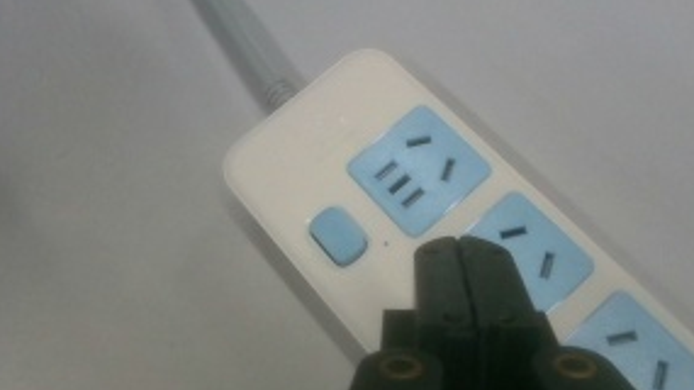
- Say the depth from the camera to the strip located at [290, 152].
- Estimated at 17.3 cm.
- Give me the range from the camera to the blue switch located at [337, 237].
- Roughly 16.1 cm from the viewpoint.
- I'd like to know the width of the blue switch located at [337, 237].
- That'd be about 1.9 cm.
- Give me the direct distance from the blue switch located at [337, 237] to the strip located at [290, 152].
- Around 3.5 cm, point to point.
